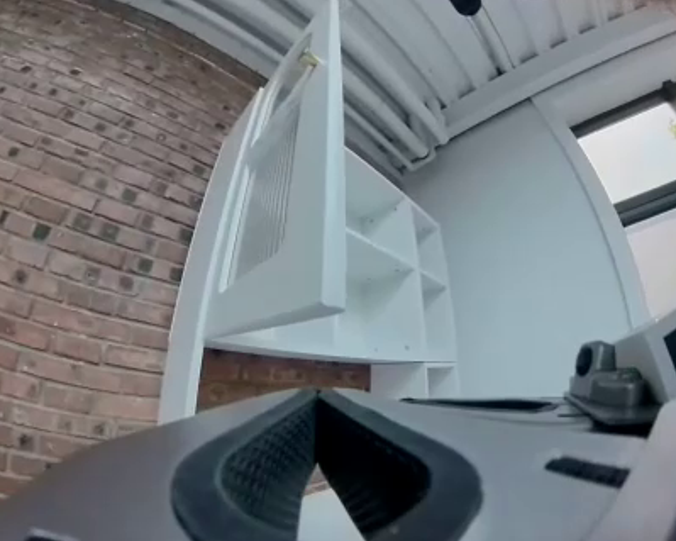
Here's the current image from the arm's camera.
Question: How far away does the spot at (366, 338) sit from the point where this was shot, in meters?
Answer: Roughly 0.979 m

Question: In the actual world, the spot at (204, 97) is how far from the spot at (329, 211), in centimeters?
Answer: Roughly 103.9 cm

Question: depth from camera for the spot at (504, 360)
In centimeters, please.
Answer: Roughly 112.9 cm

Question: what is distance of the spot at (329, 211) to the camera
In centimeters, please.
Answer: Roughly 16.7 cm

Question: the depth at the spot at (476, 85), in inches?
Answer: Roughly 57.7 in

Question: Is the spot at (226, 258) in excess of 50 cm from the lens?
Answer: No

